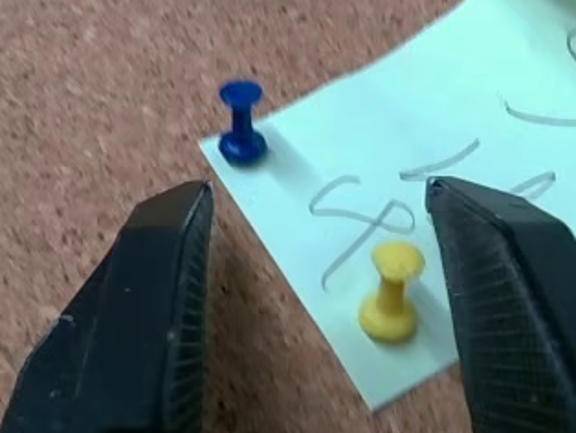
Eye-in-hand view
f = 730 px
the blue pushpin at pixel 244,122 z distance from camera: 111 mm
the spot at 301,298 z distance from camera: 105 mm
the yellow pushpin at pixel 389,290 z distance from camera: 95 mm
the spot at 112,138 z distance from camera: 122 mm
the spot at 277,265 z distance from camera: 108 mm
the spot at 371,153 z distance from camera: 118 mm
